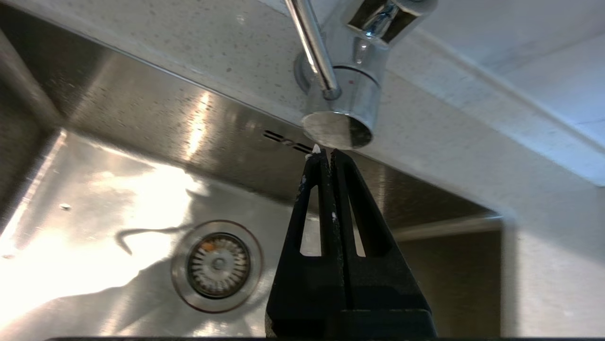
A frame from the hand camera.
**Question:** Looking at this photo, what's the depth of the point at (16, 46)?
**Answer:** about 23.8cm

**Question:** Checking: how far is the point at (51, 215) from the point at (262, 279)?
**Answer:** about 25.6cm

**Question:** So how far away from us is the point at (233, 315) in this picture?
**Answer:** about 37.8cm

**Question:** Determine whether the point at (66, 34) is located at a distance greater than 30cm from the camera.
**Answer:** no

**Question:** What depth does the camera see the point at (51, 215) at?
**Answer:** about 35.3cm

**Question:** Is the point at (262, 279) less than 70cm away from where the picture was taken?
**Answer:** yes

